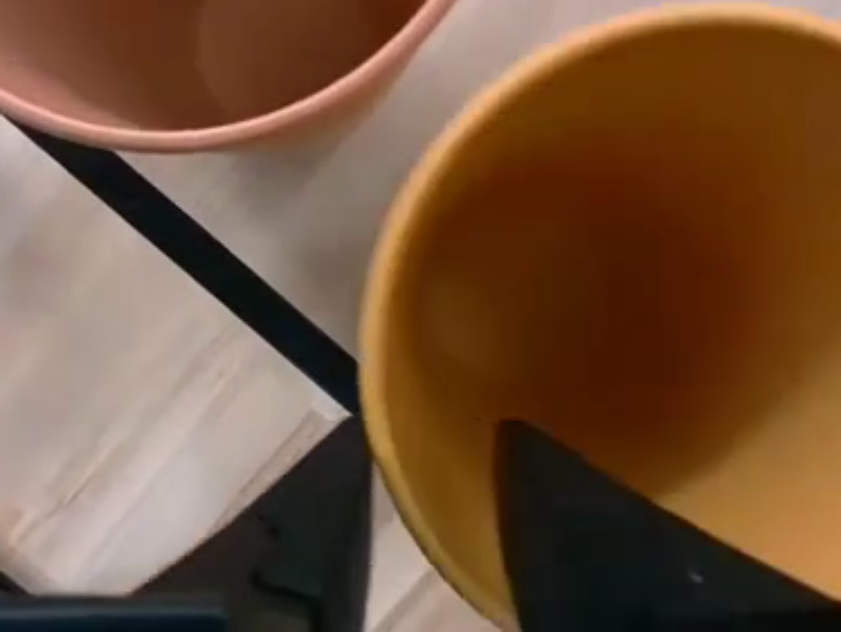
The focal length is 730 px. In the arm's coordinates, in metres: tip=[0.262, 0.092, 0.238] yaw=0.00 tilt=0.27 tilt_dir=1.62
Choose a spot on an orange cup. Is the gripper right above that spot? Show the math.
Orange cup: at (774, 336)
Where the gripper would land: (407, 325)
Error right in the image ≈ 0.066 m
Error up in the image ≈ 0.015 m
Image right, in the arm's axes = (cos(yaw), sin(yaw)) = (cos(0.00), sin(0.00)) = (1.000, 0.000)
Image up, in the arm's axes = (-sin(yaw), cos(yaw)) = (0.000, 1.000)
Move = error right * image right + error up * image up = 0.066 * (1.000, 0.000) + 0.015 * (0.000, 1.000) = (0.066, 0.015) m
Goal = tip + move = (0.262, 0.092) + (0.066, 0.015) = (0.328, 0.107) m
Length of the move = sqrt(0.066^2 + 0.015^2) = 0.068 m
Lined up (within 0.02 m)? 0.068 >= 0.02, so no
